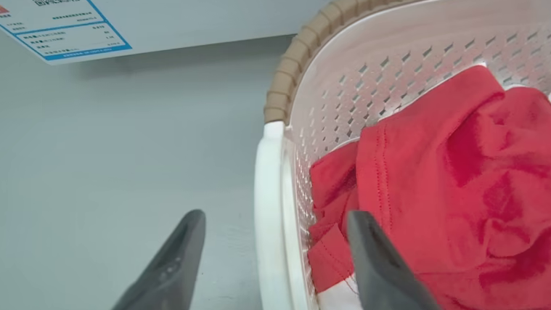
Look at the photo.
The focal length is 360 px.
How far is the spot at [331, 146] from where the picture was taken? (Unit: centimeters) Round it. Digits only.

25

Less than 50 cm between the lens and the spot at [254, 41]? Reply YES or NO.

YES

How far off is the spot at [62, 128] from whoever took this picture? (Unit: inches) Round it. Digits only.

13

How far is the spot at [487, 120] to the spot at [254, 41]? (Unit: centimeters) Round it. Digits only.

21

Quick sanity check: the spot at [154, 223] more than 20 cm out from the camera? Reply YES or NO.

YES

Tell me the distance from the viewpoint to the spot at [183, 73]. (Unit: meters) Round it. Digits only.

0.33

